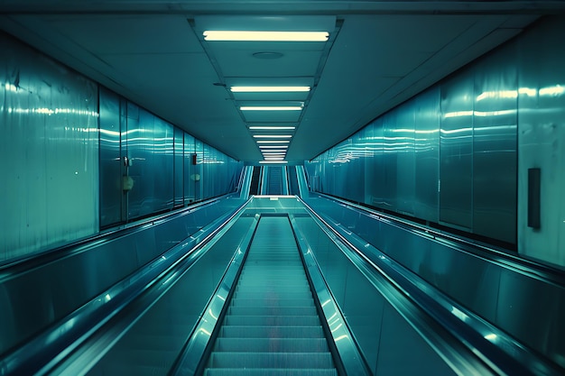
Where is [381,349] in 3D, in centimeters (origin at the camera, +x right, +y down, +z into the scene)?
(76, 124, 316)

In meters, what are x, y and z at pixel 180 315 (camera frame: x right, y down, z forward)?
(-1.00, 1.24, 4.00)

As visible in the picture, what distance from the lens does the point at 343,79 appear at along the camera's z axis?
18.5ft

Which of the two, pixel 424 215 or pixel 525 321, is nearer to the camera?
pixel 525 321

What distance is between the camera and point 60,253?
381 cm

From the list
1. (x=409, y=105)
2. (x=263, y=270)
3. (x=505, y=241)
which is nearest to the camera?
(x=505, y=241)

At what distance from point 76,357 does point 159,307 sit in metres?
1.25

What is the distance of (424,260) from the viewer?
4961 millimetres

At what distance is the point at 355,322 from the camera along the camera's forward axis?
4258mm

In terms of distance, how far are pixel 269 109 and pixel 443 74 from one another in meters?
3.49

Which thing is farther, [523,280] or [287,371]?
[287,371]

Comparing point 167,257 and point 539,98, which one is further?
point 167,257

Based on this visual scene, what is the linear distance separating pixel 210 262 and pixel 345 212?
5084 mm

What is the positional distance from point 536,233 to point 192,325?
3607 mm

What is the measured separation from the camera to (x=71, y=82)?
16.9 feet

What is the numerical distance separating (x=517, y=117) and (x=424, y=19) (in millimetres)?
1495

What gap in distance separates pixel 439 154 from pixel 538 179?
2.38 meters

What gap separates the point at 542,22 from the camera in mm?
3568

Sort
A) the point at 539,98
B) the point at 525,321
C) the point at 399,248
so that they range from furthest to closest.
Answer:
the point at 399,248 > the point at 539,98 > the point at 525,321

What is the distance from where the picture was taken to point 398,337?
109 inches

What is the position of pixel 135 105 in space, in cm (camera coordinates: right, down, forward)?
(-274, -154, 771)

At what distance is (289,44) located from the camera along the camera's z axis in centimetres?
415

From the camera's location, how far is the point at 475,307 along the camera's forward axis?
3.57 m
